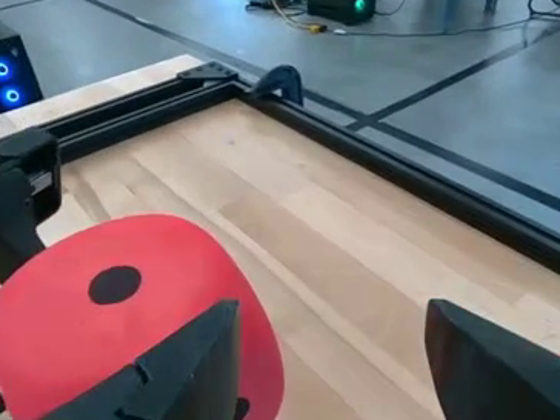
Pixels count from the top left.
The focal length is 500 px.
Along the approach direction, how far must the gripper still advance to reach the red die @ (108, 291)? That'd be 1.8 inches.
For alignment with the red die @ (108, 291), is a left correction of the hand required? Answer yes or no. yes
